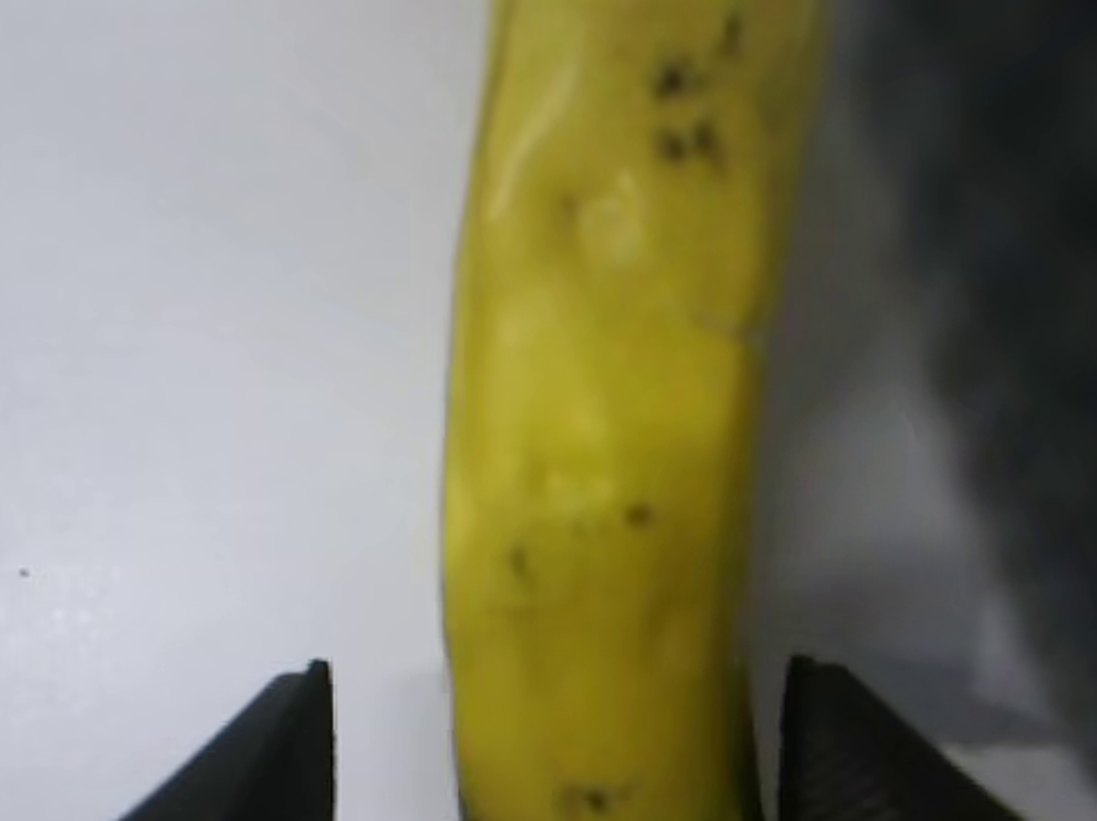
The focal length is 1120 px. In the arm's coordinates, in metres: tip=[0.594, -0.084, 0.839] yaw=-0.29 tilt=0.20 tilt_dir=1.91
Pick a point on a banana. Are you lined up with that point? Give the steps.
Banana: pixel (644, 124)
Going straight down, the gripper lands at: (550, 740)
Gap right in the image ~ 0.009 m
Gap up in the image ~ 0.062 m
Image right, in the arm's axes = (cos(yaw), sin(yaw)) = (cos(-0.29), sin(-0.29)) = (0.958, -0.286)
Image up, in the arm's axes = (-sin(yaw), cos(yaw)) = (0.286, 0.958)
Move = gap right * image right + gap up * image up = 0.009 * (0.958, -0.286) + 0.062 * (0.286, 0.958) = (0.026, 0.057) m
New position = tip + move = (0.594, -0.084) + (0.026, 0.057) = (0.620, -0.027) m
Distance to move = sqrt(0.026**2 + 0.057**2) = 0.063 m
Lined up (within 0.02 m)? 0.063 >= 0.02, so no
